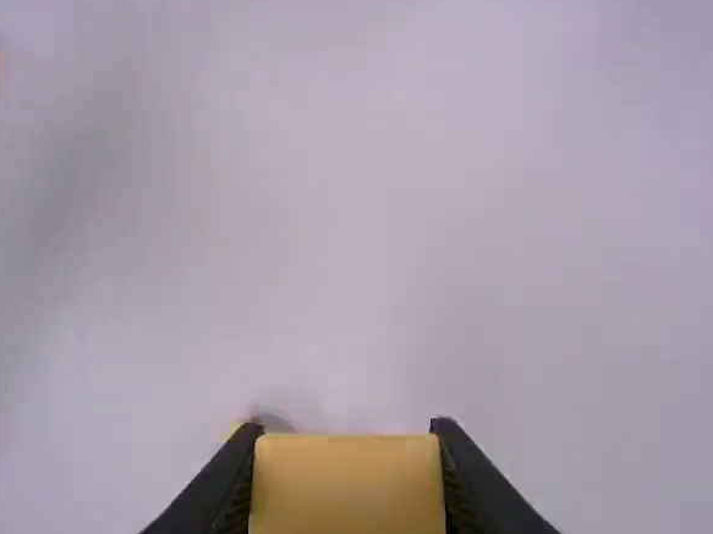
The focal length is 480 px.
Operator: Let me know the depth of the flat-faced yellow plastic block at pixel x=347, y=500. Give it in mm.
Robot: 80
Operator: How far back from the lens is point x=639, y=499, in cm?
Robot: 26.2
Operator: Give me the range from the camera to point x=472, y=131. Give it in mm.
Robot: 315
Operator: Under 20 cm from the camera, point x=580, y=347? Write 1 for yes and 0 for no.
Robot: 0
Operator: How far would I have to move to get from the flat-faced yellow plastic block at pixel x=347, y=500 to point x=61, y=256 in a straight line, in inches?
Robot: 14.1
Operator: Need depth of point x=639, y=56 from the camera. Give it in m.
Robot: 0.304
